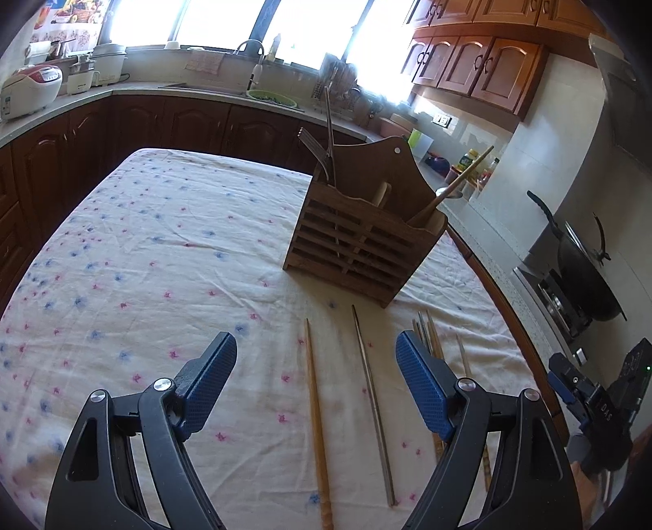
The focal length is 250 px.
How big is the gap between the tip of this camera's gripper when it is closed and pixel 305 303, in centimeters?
13.9

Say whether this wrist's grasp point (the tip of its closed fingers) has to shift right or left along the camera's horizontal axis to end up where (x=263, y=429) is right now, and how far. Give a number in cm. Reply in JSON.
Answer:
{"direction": "left", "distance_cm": 3.8}

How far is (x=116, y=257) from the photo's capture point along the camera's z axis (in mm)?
212

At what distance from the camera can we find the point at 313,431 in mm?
169

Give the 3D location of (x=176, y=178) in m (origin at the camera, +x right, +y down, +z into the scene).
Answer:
(-0.235, -0.154, 0.367)

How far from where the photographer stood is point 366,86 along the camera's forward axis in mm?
1537

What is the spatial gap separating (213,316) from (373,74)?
2064mm

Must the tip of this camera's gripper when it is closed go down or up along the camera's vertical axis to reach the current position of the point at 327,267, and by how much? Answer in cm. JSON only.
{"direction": "up", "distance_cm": 3.5}

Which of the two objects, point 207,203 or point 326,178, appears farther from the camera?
point 207,203

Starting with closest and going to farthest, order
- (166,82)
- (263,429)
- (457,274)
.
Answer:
(263,429)
(457,274)
(166,82)

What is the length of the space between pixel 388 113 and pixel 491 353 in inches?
69.45

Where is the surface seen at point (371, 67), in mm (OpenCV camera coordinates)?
(439, -1535, 1442)

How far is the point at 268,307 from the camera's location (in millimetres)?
248

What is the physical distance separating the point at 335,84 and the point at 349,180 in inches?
55.15

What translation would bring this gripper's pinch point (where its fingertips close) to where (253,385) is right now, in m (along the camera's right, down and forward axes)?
(-0.048, 0.059, 0.052)

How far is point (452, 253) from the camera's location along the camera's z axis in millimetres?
531

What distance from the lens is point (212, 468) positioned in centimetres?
12.1

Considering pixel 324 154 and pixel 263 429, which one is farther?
pixel 324 154

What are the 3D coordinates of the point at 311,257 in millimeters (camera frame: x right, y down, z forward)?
(-3, -12, 285)

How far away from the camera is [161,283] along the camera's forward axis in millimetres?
216

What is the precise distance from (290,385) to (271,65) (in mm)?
1780

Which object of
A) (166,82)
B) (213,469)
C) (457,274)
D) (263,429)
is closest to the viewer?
(213,469)

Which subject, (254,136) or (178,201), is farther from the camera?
(254,136)

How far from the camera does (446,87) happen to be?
0.934 metres

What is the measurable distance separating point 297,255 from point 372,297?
11.2cm

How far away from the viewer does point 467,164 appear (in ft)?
3.515

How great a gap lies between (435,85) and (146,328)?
160.3 cm
